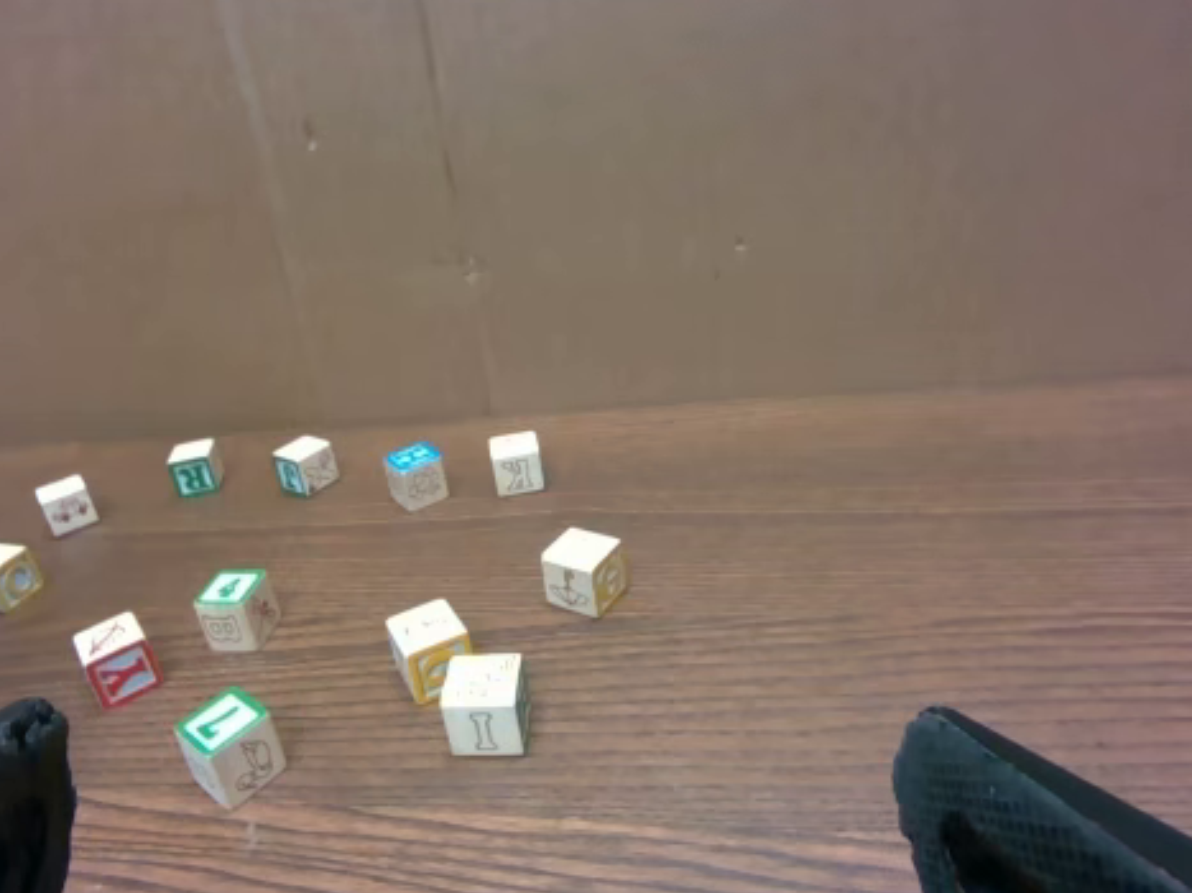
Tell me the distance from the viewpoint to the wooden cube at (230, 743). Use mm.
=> ~328 mm
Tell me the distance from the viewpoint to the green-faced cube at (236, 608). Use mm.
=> ~417 mm
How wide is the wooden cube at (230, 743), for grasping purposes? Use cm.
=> ~3.5 cm
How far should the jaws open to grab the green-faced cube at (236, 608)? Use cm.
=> ~4.2 cm
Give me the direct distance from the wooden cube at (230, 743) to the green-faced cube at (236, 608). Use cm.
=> ~10.0 cm
